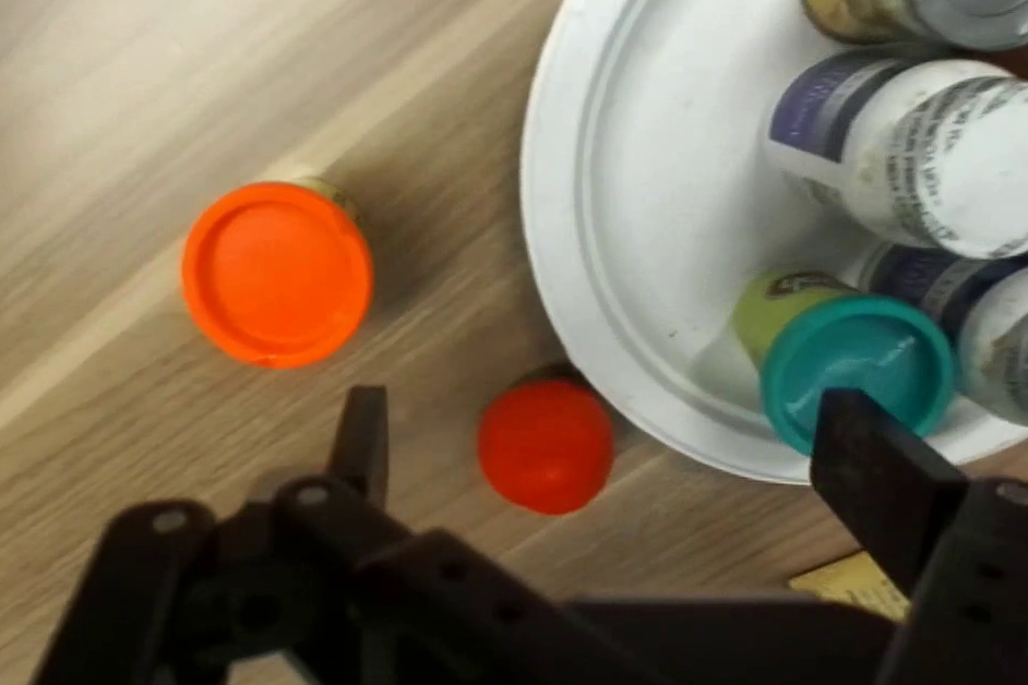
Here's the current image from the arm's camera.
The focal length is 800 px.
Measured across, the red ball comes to 4.5cm.
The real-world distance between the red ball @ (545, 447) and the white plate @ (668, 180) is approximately 9.4cm.
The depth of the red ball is 24.4cm.
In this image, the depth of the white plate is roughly 25.7cm.
